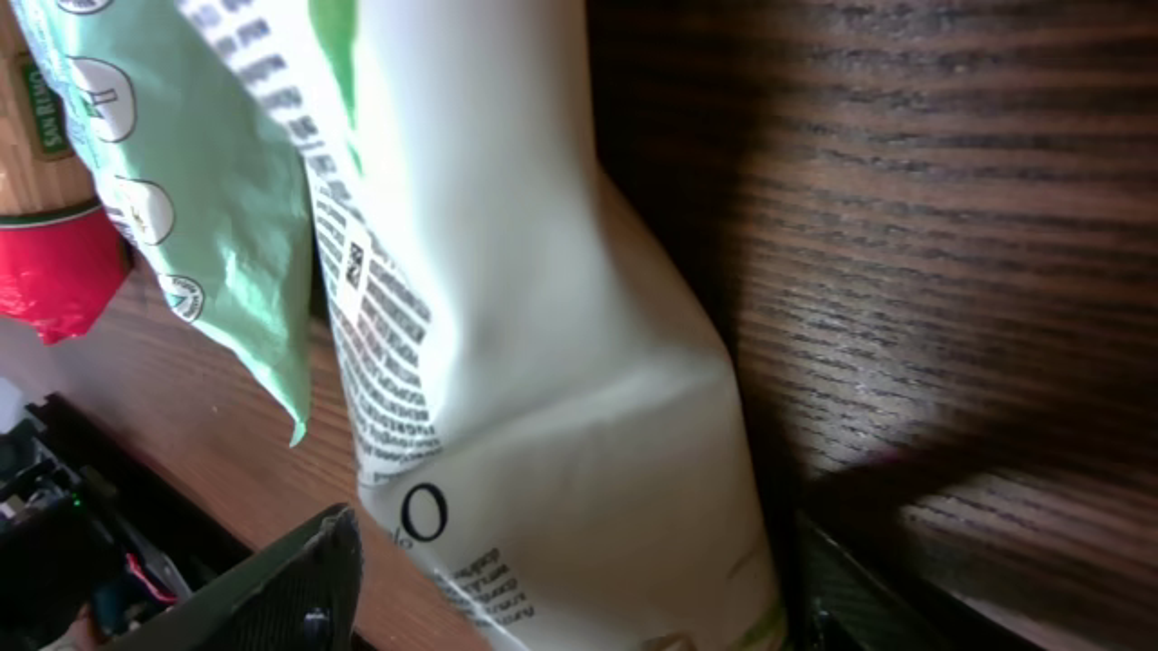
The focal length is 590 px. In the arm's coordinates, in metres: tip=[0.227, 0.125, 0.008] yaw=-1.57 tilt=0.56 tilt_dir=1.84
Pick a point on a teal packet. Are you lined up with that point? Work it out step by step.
Teal packet: at (190, 160)
Going straight down, the gripper lands at: (572, 538)
Offset right in the image ≈ -0.078 m
Offset up in the image ≈ 0.049 m
Image right, in the arm's axes = (cos(yaw), sin(yaw)) = (cos(-1.57), sin(-1.57)) = (0.001, -1.000)
Image up, in the arm's axes = (-sin(yaw), cos(yaw)) = (1.000, 0.001)
Move = offset right × image right + offset up × image up = -0.078 × (0.001, -1.000) + 0.049 × (1.000, 0.001) = (0.049, 0.078) m
New position = tip + move = (0.227, 0.125) + (0.049, 0.078) = (0.276, 0.203) m
Distance to move = √(0.049² + 0.078²) = 0.092 m
Lined up (within 0.02 m)? 0.092 ≥ 0.02, so no
